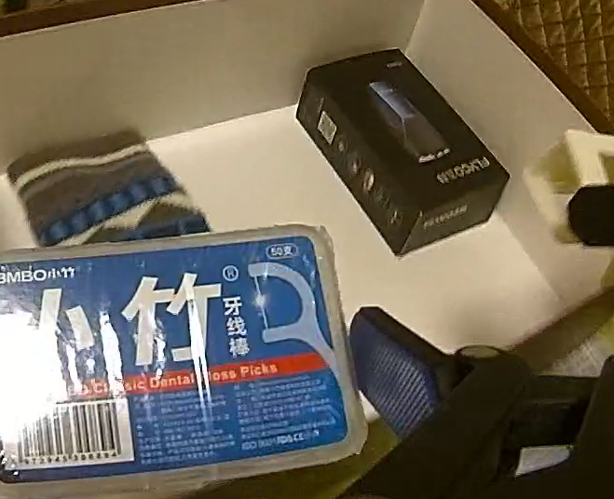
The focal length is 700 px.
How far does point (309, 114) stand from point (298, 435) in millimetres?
340

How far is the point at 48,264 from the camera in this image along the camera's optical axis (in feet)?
0.45

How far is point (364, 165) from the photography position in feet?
1.39

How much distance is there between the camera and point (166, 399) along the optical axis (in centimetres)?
13.4

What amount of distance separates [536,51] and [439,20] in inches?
3.42

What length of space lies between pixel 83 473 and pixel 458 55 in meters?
0.39

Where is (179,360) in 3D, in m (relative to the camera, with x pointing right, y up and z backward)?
(-0.025, -0.023, -0.137)

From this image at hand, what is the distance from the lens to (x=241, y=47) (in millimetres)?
404

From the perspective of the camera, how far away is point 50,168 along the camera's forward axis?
1.222ft

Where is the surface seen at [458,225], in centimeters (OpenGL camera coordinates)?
(9.7, 1.3, -43.6)

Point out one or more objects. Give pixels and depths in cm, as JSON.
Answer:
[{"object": "brown storage box", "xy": [182, 3], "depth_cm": 35.5}]

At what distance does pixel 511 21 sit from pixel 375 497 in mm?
389

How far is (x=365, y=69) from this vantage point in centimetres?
45.0

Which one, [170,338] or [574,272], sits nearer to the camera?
[170,338]

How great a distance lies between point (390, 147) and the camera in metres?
0.42

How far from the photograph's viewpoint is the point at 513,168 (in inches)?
17.30

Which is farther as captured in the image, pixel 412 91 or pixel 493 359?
pixel 412 91

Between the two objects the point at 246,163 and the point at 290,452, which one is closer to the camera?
the point at 290,452
